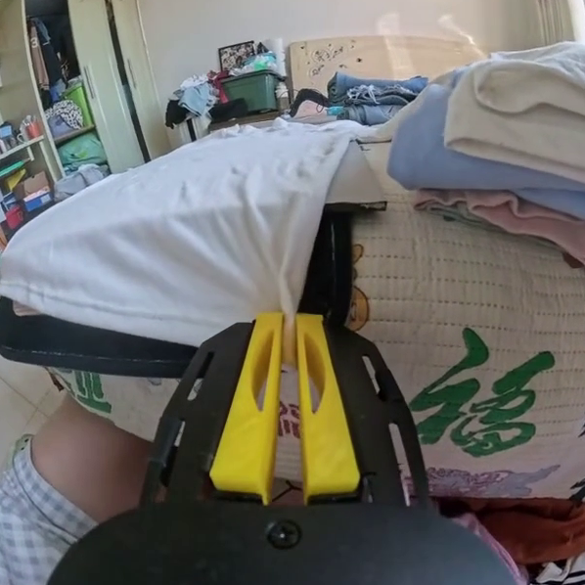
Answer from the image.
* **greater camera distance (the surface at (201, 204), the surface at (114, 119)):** The surface at (114, 119).
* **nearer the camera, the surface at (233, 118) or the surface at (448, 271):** The surface at (448, 271).
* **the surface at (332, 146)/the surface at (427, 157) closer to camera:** The surface at (427, 157).
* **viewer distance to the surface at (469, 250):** 7.6 inches.
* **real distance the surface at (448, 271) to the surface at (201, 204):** 8.2 inches.
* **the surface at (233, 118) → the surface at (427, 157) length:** 103.1 inches.
